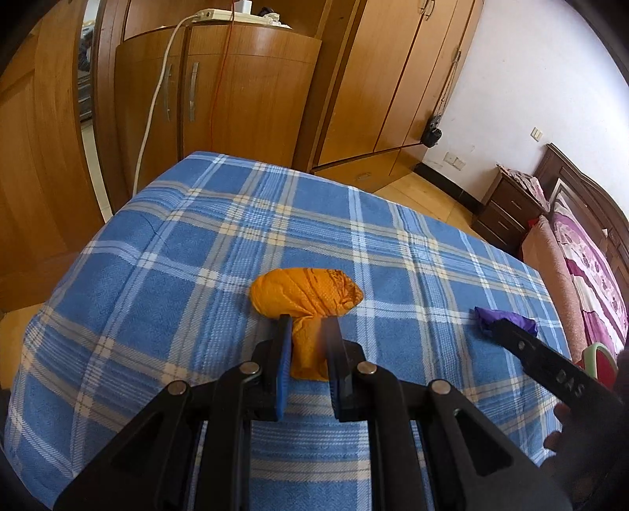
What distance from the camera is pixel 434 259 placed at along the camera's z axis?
21.3 centimetres

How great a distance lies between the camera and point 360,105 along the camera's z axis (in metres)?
0.67

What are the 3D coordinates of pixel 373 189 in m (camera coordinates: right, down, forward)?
(0.357, -0.408, 1.321)

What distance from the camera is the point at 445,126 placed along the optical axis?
156.6cm

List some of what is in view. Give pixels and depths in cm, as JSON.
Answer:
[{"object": "bench", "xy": [157, 275], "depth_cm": 13.1}, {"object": "orange plastic bag", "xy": [307, 293], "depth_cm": 12.4}]

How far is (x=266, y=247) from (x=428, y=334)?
0.13 metres

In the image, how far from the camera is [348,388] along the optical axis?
0.234 ft

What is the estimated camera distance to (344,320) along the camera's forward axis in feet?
0.48

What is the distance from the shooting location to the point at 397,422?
5.1 cm

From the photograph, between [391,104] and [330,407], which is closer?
[330,407]

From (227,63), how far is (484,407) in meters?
0.68

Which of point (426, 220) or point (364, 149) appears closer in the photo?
point (426, 220)

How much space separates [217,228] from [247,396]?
0.13 meters

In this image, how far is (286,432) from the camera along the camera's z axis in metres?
0.09

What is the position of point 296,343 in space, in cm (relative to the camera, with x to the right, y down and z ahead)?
(-0.7, 4.0, 11.0)

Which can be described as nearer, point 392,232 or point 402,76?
point 392,232

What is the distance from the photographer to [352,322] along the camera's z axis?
5.74 inches

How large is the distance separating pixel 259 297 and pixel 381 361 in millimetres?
81
